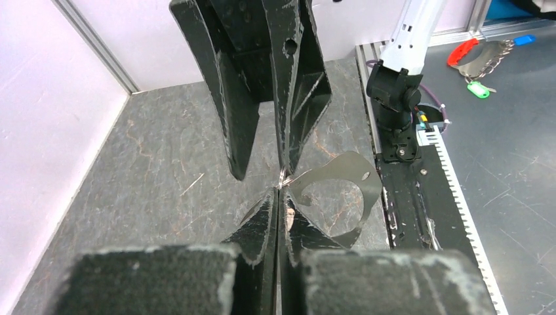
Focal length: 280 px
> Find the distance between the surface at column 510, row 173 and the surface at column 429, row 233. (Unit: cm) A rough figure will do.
From the surface at column 510, row 173 to the surface at column 429, row 233 it is 18 centimetres.
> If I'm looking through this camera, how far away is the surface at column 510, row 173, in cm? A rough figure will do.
The distance between the lens and the surface at column 510, row 173 is 48 centimetres.
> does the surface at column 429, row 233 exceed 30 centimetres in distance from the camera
yep
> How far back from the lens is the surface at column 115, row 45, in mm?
The surface at column 115, row 45 is at a depth of 823 millimetres.
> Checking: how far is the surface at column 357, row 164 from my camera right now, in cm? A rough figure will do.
The camera is separated from the surface at column 357, row 164 by 54 centimetres.
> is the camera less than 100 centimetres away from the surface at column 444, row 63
yep
